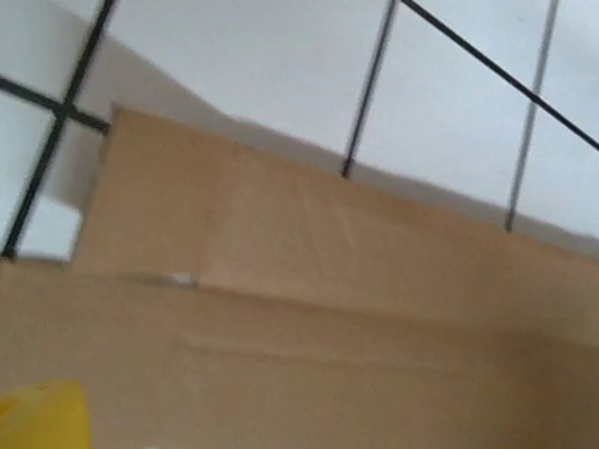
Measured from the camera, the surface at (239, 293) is 20.7 centimetres away.
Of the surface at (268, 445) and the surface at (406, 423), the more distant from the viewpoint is the surface at (406, 423).
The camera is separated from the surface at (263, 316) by 21.2 centimetres.
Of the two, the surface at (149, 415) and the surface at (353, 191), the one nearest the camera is the surface at (149, 415).
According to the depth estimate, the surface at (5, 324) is 16.9 centimetres from the camera.
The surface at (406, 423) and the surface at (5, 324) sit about 15.6 centimetres from each other.
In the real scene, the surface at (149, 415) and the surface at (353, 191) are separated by 10.5 centimetres, point to point.
